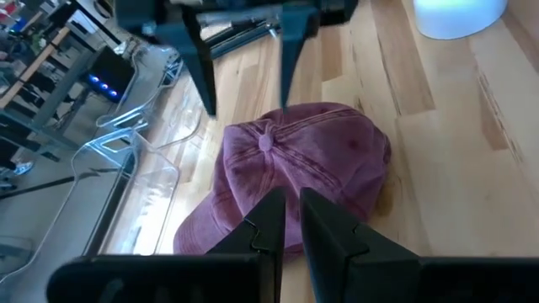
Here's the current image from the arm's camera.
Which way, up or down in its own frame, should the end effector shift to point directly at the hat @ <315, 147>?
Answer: down
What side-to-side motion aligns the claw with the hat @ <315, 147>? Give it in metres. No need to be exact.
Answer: right by 0.03 m
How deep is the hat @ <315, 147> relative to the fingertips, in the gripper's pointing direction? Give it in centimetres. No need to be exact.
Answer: 13 cm
